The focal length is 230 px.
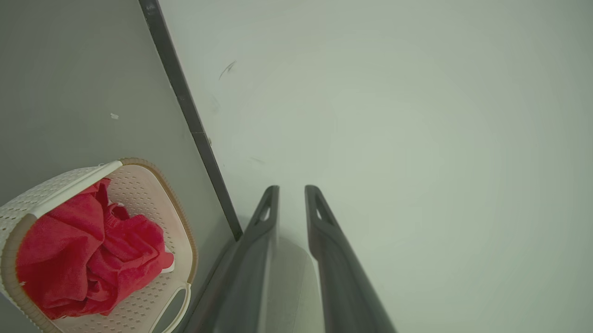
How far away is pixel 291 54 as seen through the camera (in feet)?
1.597

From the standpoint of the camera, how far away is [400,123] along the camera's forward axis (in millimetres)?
512

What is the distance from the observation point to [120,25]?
456 millimetres

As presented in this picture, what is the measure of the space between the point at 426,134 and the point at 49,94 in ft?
2.267

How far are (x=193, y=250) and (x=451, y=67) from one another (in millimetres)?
619

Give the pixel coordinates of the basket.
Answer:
(182, 240)

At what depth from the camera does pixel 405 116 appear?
0.504 m

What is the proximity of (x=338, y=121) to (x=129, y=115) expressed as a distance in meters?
0.469

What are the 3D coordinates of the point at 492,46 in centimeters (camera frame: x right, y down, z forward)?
(34.9, -20.2, 38.6)

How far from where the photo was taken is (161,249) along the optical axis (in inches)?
13.67

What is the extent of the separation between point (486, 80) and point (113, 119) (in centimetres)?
72.4

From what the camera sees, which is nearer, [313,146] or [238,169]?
[313,146]

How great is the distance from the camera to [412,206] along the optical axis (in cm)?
57.2

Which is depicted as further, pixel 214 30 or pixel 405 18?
pixel 214 30

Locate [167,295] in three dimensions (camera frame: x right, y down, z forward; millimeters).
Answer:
(-227, 243, 396)

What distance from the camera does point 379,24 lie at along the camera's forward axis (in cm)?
42.8

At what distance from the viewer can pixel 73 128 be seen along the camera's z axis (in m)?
0.374
